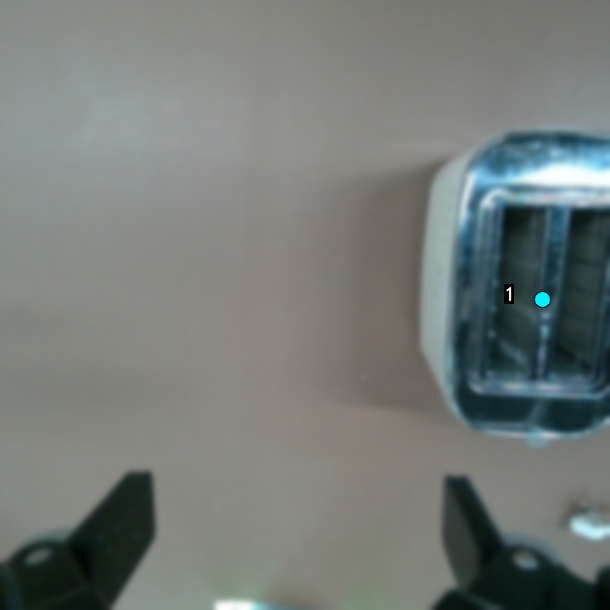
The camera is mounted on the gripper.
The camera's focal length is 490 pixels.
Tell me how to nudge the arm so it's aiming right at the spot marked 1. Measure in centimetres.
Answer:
right 18.1 centimetres; up 3.9 centimetres
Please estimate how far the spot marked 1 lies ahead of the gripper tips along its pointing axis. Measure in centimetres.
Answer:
23.8 centimetres
